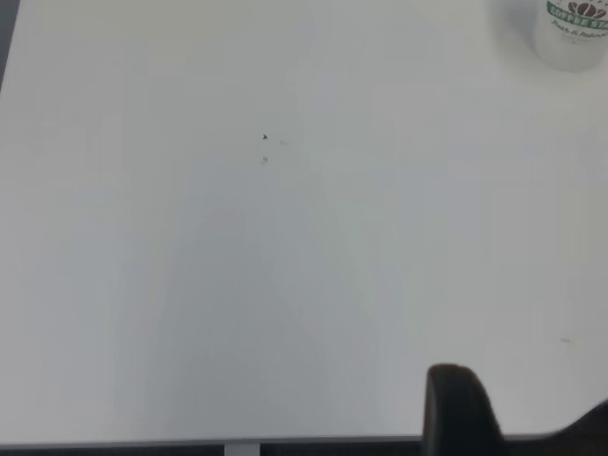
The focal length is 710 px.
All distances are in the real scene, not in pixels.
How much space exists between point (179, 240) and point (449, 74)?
261mm

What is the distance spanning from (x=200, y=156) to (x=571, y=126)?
0.965 ft

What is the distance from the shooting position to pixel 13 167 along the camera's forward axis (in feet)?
1.89

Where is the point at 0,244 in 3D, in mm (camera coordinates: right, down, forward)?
(-229, 13, 545)

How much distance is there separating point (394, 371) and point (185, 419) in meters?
0.14

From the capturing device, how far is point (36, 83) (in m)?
0.61

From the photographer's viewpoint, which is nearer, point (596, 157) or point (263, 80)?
point (596, 157)

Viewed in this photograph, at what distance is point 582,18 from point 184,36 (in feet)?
1.06

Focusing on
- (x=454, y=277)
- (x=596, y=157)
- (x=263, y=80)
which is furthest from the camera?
(x=263, y=80)

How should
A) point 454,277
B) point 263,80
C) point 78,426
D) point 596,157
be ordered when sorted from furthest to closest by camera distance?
point 263,80, point 596,157, point 454,277, point 78,426

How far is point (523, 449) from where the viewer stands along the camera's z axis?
1.26 meters

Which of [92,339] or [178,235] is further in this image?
[178,235]

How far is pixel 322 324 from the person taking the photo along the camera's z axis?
505 mm

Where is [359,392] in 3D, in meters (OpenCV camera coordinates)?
(0.038, 0.112, 0.482)

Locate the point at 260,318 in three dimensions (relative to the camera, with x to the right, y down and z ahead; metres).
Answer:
(-0.031, 0.065, 0.510)

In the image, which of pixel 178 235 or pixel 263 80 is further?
pixel 263 80

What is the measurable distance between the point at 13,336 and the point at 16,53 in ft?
0.85

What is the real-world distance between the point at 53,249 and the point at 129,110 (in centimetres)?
13.4

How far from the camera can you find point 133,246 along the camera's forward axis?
540 millimetres

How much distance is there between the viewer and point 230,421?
477 mm

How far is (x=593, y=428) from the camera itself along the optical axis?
50.16 inches

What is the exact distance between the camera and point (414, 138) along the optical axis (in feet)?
1.88

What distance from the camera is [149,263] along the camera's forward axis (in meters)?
0.53
